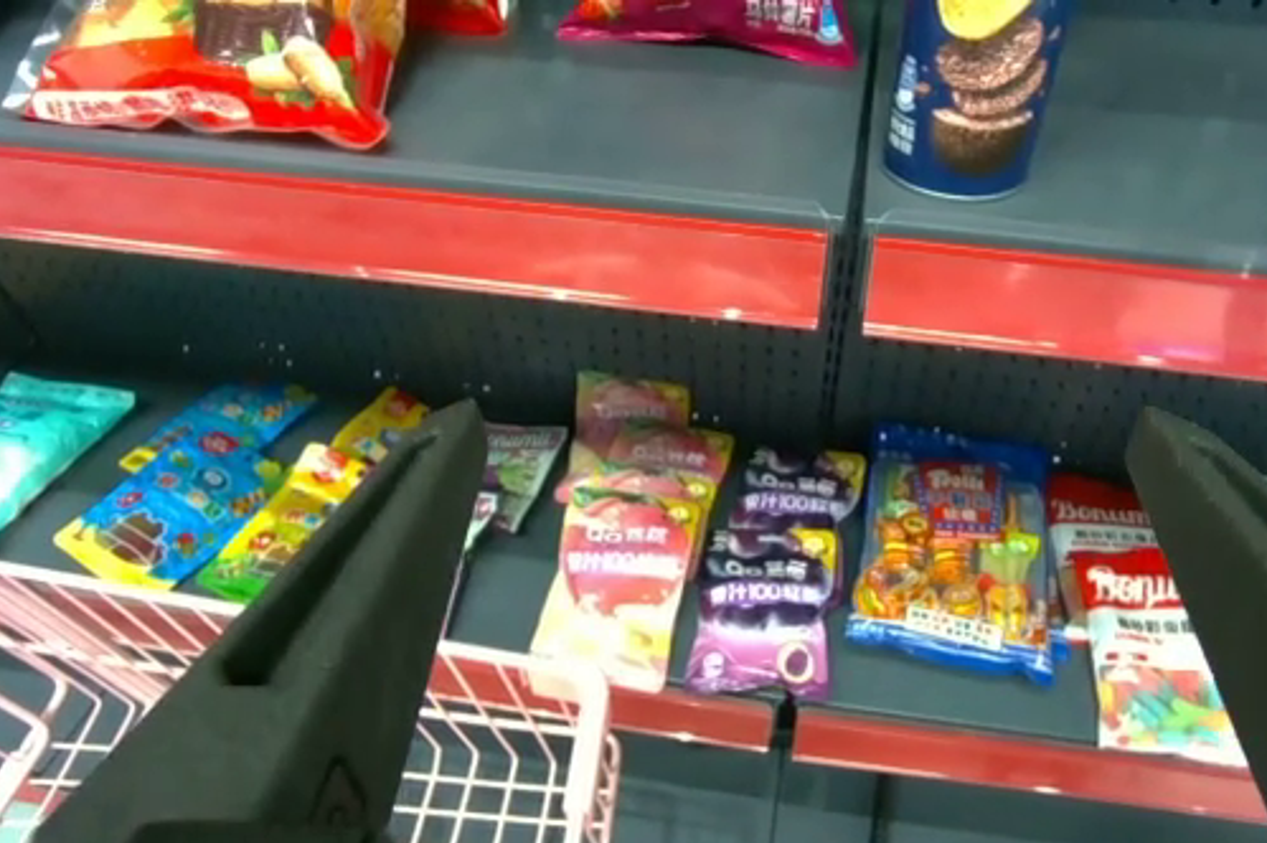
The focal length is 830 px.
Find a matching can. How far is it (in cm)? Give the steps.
Position in the image: (981, 52)
Edges: (894, 80), (1044, 105)
Span in pixels = sqrt((1044 - 894)^2 + (105 - 80)^2) = 152 px
Actual span ≈ 6.2 cm
Distance from the camera = focal length * actual span / span in pixels = 830 * 6.2 / 152 = 33.9 cm
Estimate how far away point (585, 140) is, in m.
0.378
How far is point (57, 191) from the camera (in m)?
0.378
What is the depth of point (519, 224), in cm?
34.8
